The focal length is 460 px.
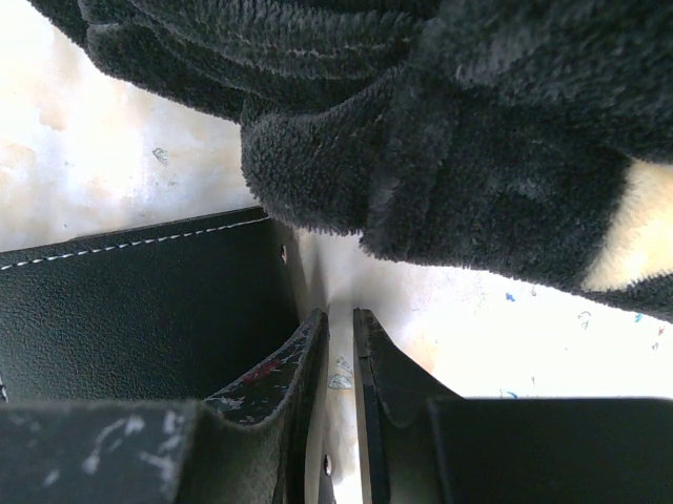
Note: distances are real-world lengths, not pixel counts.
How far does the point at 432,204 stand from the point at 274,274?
6.8 centimetres

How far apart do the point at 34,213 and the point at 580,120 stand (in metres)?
0.165

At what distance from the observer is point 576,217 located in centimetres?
8.3

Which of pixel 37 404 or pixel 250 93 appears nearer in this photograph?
pixel 37 404

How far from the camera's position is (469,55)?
5.8cm

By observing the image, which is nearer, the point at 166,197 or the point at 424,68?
the point at 424,68

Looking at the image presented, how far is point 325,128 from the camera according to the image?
0.086 metres

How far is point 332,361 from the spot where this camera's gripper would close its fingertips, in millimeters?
18

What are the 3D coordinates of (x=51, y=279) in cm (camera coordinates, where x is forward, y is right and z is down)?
(12.4, -7.6, 0.7)

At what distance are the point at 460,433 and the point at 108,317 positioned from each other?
118mm

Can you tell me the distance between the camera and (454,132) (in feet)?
0.240

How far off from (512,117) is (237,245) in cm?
8.5

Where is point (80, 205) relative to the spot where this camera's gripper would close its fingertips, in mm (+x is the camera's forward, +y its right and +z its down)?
(5, -87, -37)

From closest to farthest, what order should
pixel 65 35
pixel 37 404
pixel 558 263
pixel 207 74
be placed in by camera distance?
pixel 37 404 < pixel 558 263 < pixel 207 74 < pixel 65 35

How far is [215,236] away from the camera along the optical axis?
0.131 meters

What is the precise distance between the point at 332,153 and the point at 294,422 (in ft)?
0.156

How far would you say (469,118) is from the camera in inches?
2.85

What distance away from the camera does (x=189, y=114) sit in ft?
0.480

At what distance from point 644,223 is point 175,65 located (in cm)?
11.7

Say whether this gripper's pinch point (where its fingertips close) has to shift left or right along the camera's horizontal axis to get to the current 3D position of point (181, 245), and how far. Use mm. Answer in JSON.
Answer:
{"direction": "left", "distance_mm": 45}

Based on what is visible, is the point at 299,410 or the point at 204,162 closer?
the point at 299,410

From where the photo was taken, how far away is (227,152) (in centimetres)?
14.7

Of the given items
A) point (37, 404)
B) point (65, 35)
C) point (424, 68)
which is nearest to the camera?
point (37, 404)

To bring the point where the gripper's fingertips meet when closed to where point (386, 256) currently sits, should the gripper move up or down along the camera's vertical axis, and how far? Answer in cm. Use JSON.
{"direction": "up", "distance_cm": 2.0}

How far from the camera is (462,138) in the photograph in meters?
0.074

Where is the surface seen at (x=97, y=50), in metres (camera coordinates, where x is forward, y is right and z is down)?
(0.123, -0.064, -0.054)

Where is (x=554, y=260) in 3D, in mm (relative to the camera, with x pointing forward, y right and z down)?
(91, 45, 2)
